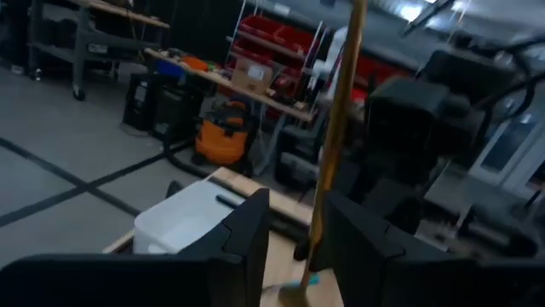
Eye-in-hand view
[INFO] TCP correction for the white bin at <171, 225>: Left: 19.8 cm, then down: 23.3 cm.
[INFO] the white bin at <171, 225> forward offset from the fingertips along the gripper's axis: 32.9 cm.
